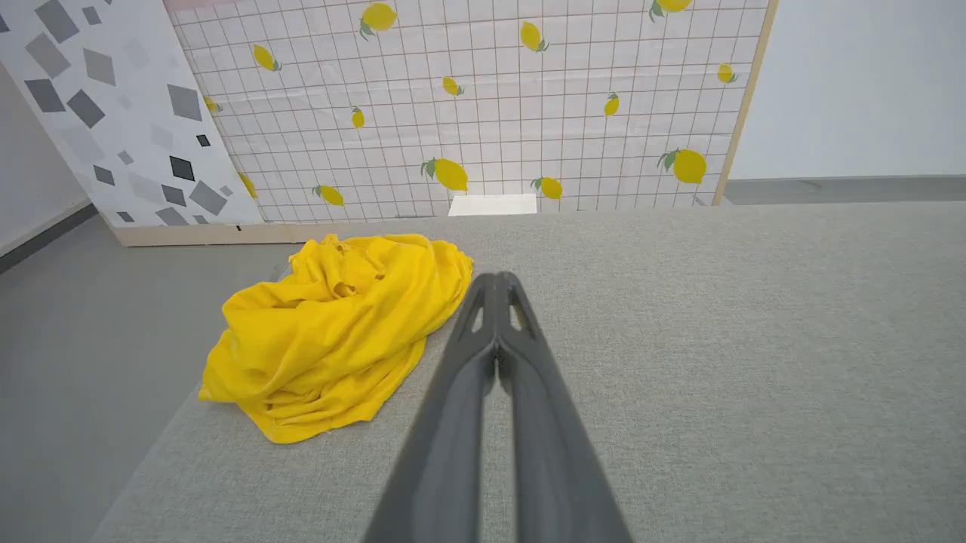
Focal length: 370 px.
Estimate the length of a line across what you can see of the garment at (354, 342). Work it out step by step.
Physical span ≈ 11.5 cm
Edge pixels: (273, 282), (403, 378)
Span in pixels = √((403 − 273)² + (378 − 282)²) = 162 px
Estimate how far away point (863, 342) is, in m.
0.257
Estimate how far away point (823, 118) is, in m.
0.989
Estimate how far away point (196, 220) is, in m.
1.129
